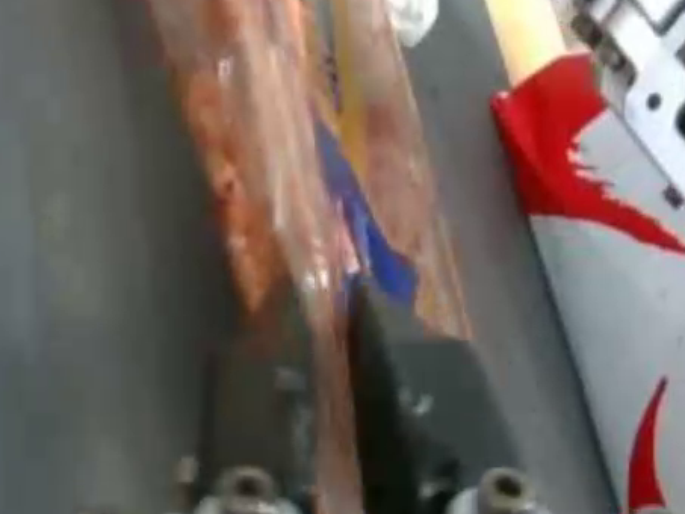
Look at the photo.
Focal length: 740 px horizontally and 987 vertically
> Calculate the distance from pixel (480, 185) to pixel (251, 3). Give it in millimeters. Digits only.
256
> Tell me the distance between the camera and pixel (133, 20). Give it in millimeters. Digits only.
174
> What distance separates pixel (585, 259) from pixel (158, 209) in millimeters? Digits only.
309
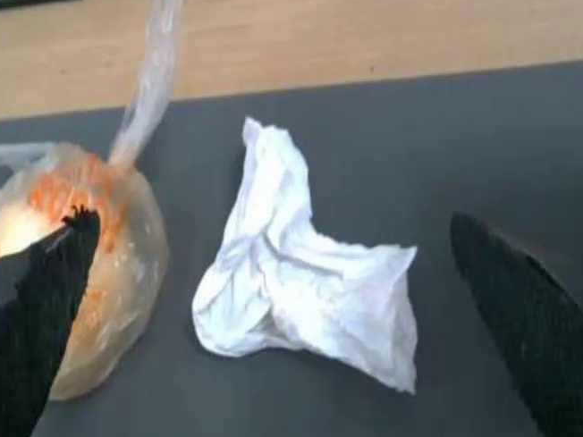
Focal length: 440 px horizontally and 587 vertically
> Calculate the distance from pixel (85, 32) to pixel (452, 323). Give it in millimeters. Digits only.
335
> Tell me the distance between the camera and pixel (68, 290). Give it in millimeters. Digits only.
107
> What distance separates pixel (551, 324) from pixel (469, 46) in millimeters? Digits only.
265
